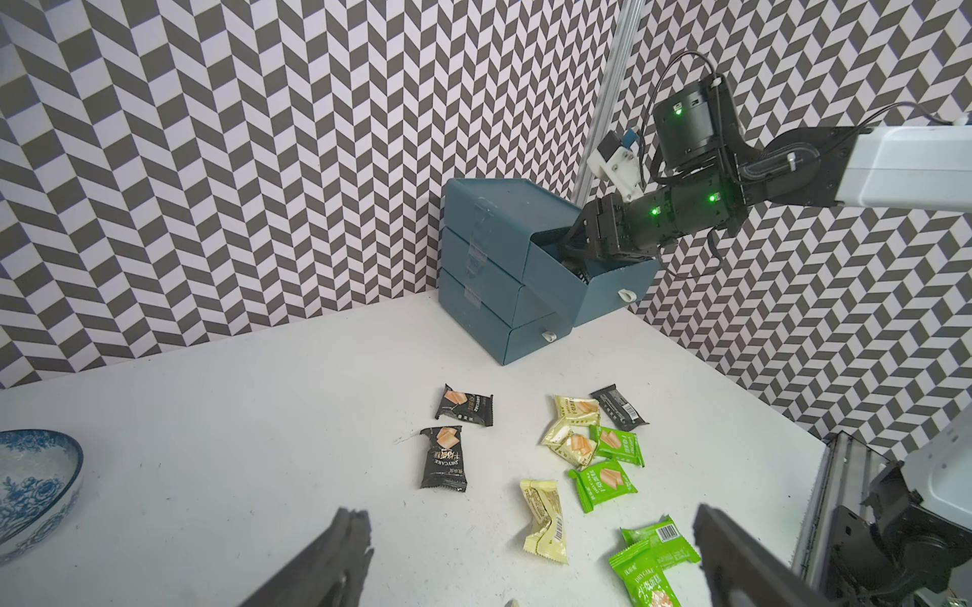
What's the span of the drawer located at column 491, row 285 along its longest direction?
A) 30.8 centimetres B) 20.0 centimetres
B
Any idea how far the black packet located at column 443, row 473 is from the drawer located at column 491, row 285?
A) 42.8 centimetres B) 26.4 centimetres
B
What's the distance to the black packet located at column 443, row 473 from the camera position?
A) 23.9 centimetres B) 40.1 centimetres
B
